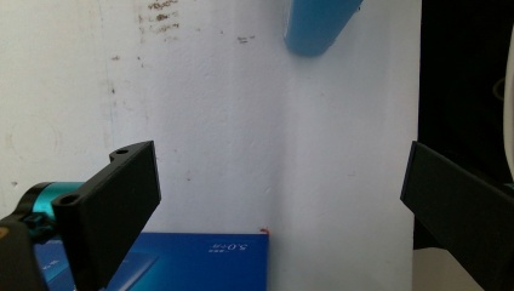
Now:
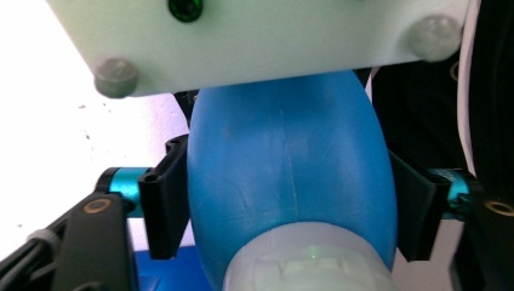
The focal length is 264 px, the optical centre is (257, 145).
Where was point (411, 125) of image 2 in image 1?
[450, 142]
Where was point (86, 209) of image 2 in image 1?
moved
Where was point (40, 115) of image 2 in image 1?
[71, 63]
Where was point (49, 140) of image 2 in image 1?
[73, 89]
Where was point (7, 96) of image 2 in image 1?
[45, 39]
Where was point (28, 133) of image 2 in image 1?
[54, 80]
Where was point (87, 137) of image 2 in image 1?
[113, 91]
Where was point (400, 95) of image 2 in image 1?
[438, 108]
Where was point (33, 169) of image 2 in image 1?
[48, 119]
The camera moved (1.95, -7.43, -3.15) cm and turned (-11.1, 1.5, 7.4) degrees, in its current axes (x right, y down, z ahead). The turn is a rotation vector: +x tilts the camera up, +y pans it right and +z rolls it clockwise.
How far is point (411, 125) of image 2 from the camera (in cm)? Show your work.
Match in image 1: (450, 142)
Lens distortion: small
Without the rotation = (450, 142) rotated by (11.1, -1.5, -7.4) degrees = (440, 66)
Parallax in y = 66 - 125 = -59 px
Pixels from centre = 66 - 145 = -79 px
Depth = (focal length * move down - pixels from centre * move ahead) / parallax = (264 * (-7.43) - (-79) * (-3.15)) / (-59) = (-1961.52 - 248.85) / (-59) = -2210.37 / (-59) = 37.5 cm
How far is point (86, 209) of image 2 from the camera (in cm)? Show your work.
Match in image 1: it moved, so can't triangulate
Depth by eye ≈ 6.6 cm
